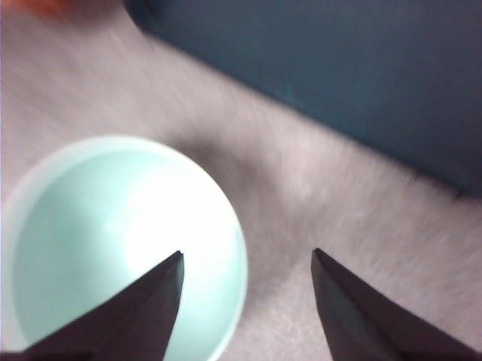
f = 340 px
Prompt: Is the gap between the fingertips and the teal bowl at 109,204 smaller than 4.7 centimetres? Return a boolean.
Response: false

